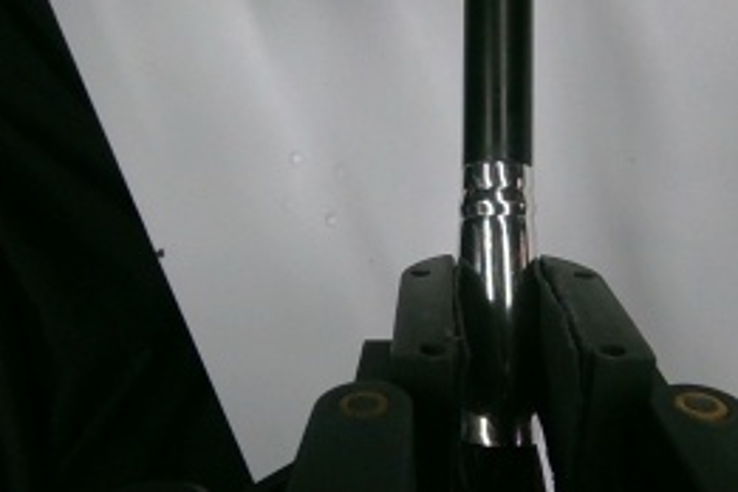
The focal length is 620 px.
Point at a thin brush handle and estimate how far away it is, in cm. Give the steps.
Pixel: (496, 207)
Opposite edges: (465, 196), (530, 196)
Apparent size = 530 - 465 = 65 px
Real size: about 1.0 cm
Depth = focal length * real size / apparent size = 620 * 1.0 / 65 = 9.5 cm
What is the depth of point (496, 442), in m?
0.089
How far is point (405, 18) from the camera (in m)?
0.186
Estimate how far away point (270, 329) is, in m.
0.195
